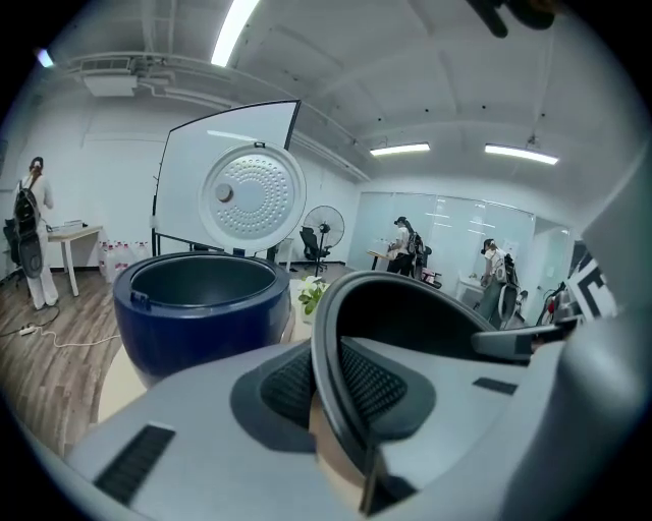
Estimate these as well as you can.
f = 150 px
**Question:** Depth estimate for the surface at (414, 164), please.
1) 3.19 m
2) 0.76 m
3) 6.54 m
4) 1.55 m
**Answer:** 1

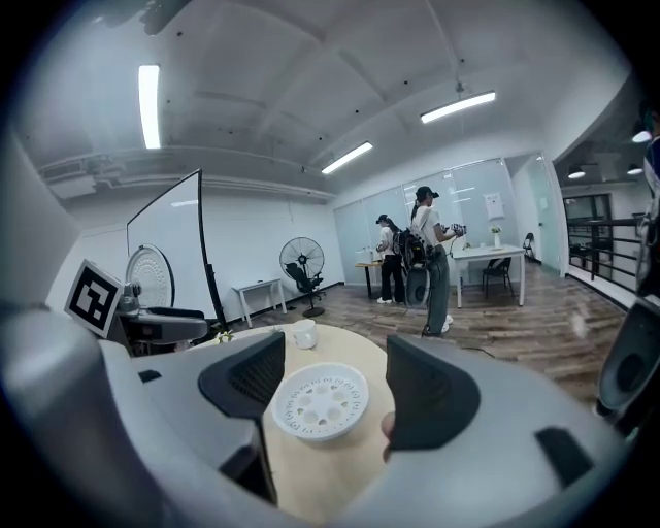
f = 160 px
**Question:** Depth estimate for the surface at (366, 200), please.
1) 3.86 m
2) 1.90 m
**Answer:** 1

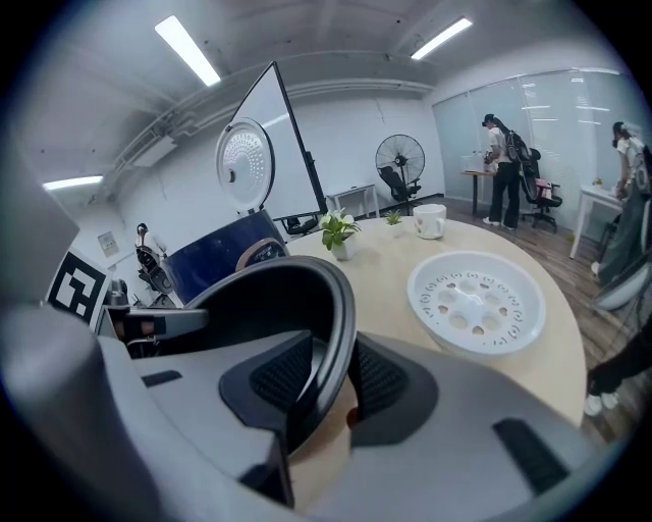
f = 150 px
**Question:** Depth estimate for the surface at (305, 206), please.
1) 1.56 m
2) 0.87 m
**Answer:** 2

